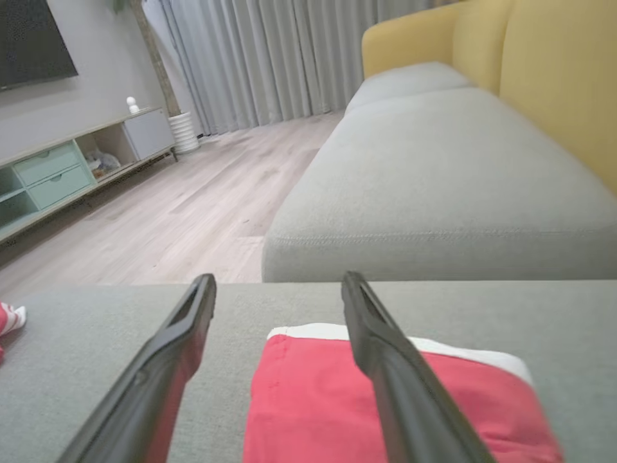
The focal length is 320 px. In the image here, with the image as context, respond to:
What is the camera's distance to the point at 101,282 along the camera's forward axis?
1.214 meters

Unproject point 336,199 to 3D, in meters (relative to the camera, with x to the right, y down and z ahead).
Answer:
(0.049, -0.057, 0.593)

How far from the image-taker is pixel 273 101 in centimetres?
360.4

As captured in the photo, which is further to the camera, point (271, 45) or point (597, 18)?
point (271, 45)

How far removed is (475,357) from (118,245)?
1.695 m

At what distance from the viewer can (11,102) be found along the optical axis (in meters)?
1.857

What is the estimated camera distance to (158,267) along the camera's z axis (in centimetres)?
124.4

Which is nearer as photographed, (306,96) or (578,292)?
(578,292)

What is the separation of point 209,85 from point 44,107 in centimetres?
190.4

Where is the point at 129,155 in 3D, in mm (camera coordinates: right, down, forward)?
(-1460, -627, 2491)

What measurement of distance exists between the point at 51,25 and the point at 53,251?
64.87 inches

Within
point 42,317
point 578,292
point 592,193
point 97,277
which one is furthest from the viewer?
point 97,277

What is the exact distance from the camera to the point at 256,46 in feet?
11.061

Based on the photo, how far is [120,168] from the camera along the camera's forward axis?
240.0 cm

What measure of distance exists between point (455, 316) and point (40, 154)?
2350 millimetres

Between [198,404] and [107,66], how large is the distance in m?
3.256

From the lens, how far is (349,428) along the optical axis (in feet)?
0.492

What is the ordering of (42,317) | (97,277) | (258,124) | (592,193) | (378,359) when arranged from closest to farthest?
(378,359)
(42,317)
(592,193)
(97,277)
(258,124)

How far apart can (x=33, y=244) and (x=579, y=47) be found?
256.8 centimetres

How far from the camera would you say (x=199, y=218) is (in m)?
1.619

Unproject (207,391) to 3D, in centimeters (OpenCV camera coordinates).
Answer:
(-8.1, 12.9, 23.9)

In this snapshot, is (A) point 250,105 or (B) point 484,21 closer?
(B) point 484,21

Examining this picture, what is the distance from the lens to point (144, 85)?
2991 mm
